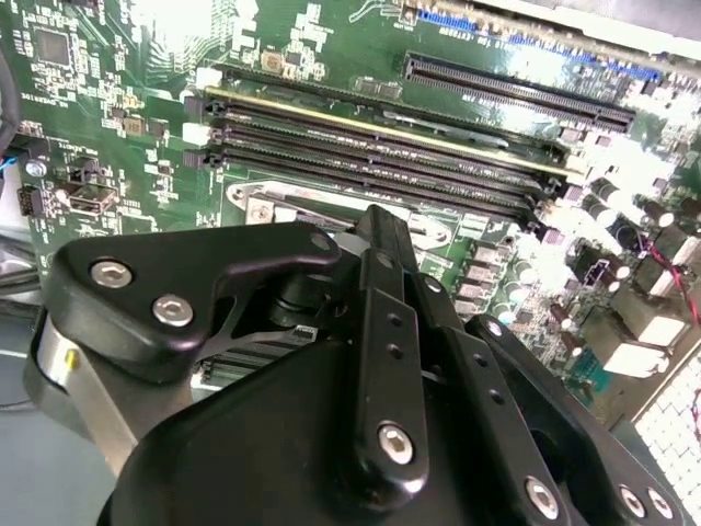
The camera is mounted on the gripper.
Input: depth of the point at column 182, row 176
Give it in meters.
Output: 0.189 meters
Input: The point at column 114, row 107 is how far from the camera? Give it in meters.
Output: 0.173 meters
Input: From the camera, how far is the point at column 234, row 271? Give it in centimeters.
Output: 8.8 centimeters
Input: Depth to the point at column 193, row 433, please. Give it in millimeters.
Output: 58 millimeters
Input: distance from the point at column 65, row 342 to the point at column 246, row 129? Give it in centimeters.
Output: 12.1 centimeters
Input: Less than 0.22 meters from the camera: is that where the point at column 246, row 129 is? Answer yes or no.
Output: Yes
